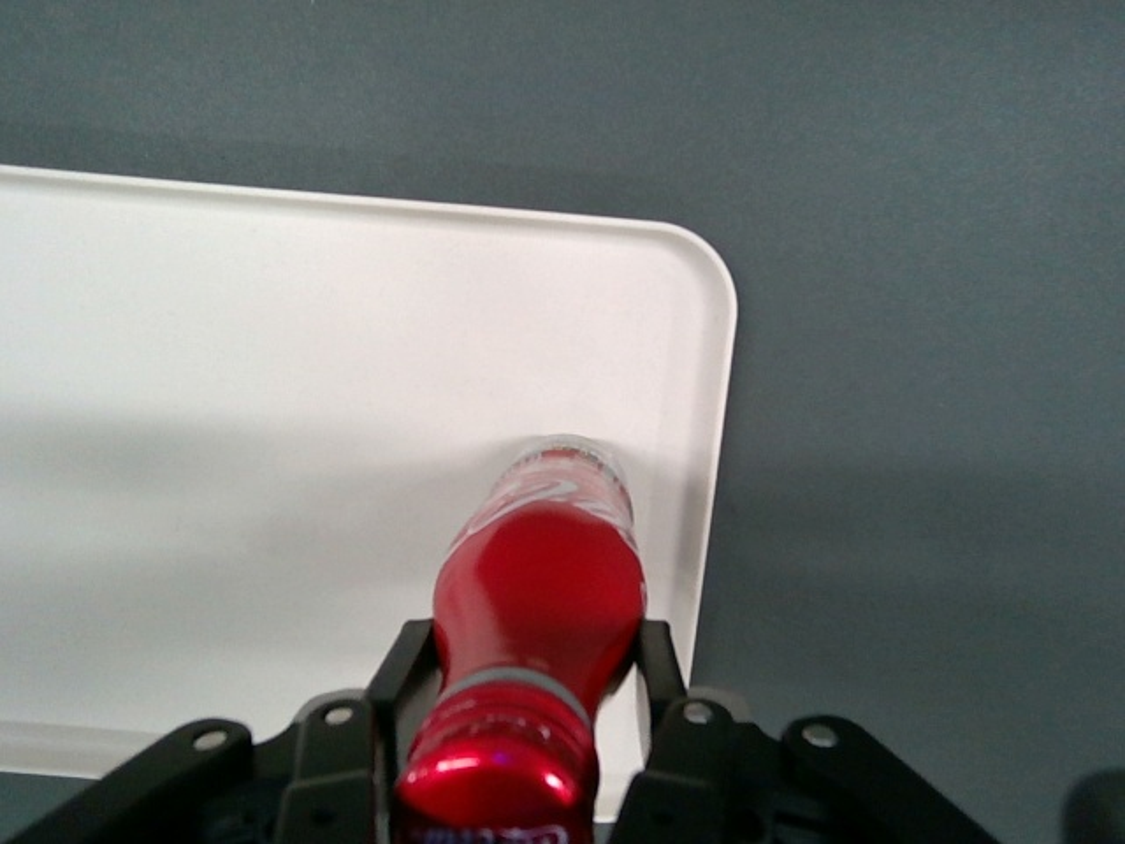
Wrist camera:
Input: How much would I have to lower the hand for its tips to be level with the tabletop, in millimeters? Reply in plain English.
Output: The drop is 143 mm.
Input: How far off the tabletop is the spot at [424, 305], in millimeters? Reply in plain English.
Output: Its height is 0 mm.
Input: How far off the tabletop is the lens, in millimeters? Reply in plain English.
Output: It's 286 mm up.
